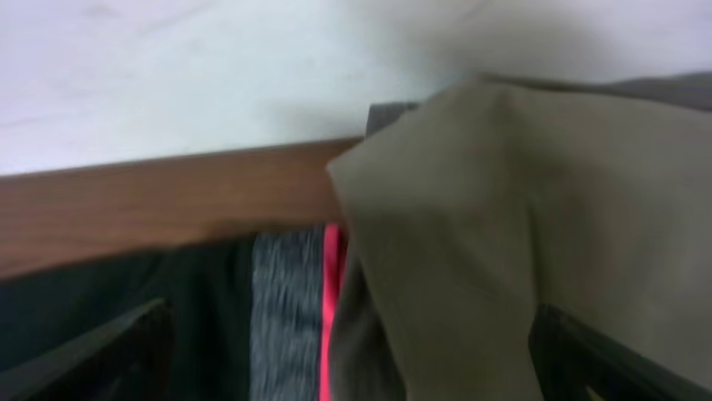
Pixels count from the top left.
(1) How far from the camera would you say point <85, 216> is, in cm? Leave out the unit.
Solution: 23.5
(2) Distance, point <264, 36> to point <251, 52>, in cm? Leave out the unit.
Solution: 1.2
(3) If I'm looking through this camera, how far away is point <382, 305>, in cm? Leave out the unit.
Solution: 12.2
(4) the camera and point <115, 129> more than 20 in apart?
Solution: no
